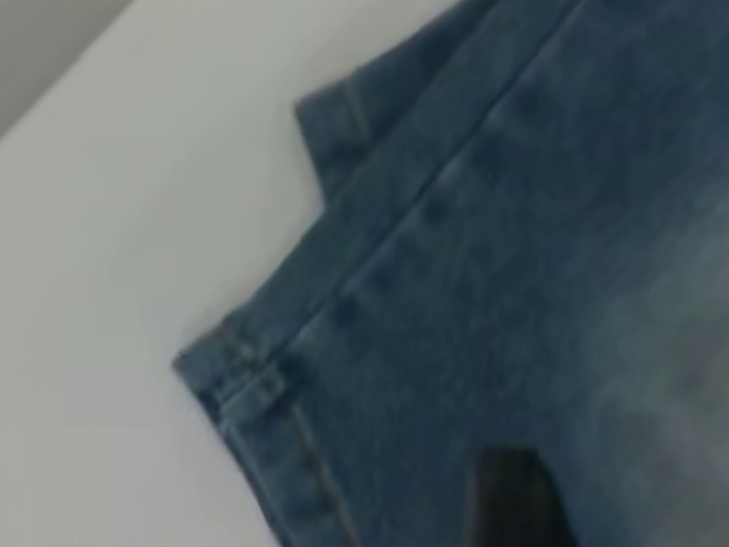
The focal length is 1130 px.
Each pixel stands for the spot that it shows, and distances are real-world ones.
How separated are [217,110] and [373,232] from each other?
64 mm

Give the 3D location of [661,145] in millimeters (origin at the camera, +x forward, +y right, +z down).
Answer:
(268, 69, -30)

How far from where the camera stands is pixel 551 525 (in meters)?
0.108

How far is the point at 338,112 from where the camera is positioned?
11.82 inches

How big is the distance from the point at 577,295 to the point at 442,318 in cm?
3.4

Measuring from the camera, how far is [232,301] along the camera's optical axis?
31.4 cm

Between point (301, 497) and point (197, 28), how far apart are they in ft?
0.449

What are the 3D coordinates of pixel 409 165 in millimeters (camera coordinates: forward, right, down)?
(291, 11, -28)

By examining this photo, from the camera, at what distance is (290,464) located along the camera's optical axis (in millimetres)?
298

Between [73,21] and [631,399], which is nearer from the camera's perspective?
[631,399]

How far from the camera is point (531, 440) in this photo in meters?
0.273

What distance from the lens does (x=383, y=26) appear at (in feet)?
1.003

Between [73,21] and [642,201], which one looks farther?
[73,21]

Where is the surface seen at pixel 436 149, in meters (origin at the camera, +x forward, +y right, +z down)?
(0.289, 0.018, -0.032)

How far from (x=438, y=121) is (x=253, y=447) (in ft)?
0.326

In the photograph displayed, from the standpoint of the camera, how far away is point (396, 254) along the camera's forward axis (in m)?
0.290

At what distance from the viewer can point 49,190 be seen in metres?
0.341

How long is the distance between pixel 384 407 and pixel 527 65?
92 millimetres

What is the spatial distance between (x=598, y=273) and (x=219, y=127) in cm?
11.6

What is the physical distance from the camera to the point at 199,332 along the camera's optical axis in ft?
1.039
